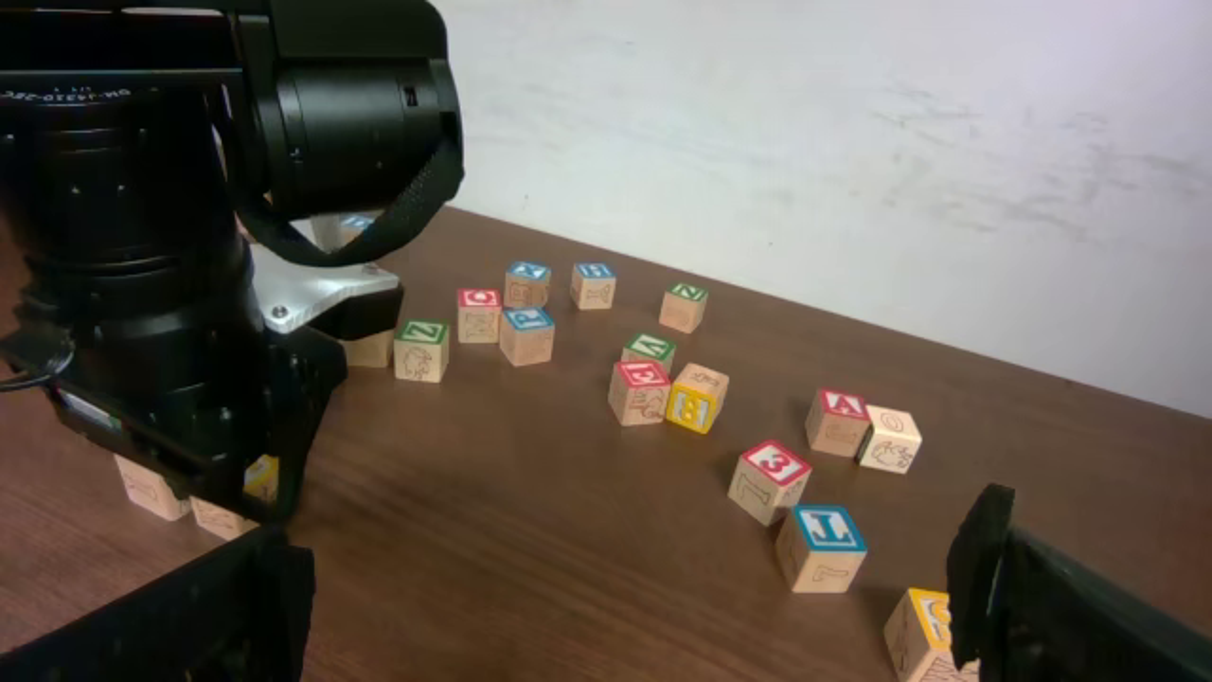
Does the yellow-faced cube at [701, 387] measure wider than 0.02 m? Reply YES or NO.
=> YES
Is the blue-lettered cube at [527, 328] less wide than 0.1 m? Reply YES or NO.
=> YES
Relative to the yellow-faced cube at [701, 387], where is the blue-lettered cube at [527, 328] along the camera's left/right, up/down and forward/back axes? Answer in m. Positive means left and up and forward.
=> +0.12, +0.04, +0.03
